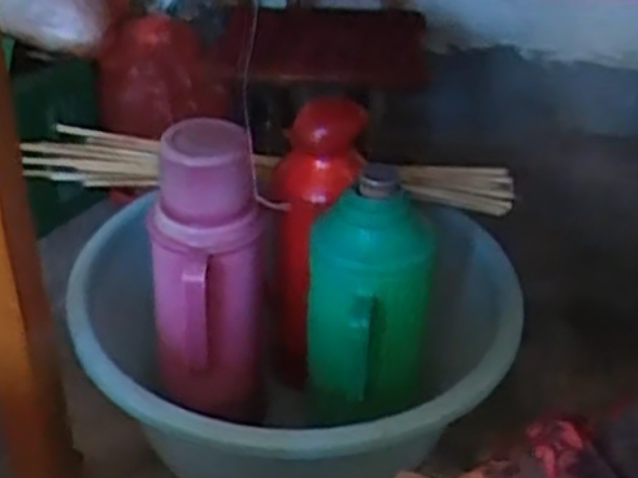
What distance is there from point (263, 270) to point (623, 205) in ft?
1.967

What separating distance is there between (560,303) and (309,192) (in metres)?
0.434

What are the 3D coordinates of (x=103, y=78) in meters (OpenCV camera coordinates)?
(-0.316, -0.235, 1.245)

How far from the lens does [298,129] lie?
0.836 m

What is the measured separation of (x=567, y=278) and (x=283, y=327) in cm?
44.6

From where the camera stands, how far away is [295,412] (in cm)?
95.5

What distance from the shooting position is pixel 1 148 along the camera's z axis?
25.98 inches

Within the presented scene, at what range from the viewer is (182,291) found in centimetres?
78.0

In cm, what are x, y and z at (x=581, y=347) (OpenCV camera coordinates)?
(32.6, 13.5, 106.2)

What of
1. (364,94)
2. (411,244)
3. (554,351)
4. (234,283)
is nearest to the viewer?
(411,244)

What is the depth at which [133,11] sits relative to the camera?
3.838ft

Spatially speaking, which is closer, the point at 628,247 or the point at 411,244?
the point at 411,244

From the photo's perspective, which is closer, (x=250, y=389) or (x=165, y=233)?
(x=165, y=233)

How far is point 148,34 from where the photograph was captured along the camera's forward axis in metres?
1.165

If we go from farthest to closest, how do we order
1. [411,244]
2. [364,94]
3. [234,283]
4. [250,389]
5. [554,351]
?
[364,94] > [554,351] > [250,389] > [234,283] > [411,244]

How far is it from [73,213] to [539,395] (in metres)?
0.617

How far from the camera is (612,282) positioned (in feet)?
3.737

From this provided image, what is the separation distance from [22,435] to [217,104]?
625 millimetres

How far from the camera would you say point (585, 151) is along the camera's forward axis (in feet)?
4.313

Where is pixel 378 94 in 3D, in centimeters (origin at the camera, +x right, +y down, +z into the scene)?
(8.1, -19.7, 116.0)

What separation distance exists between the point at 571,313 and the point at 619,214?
171mm

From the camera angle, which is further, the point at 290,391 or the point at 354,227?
the point at 290,391

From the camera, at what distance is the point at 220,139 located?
770 millimetres
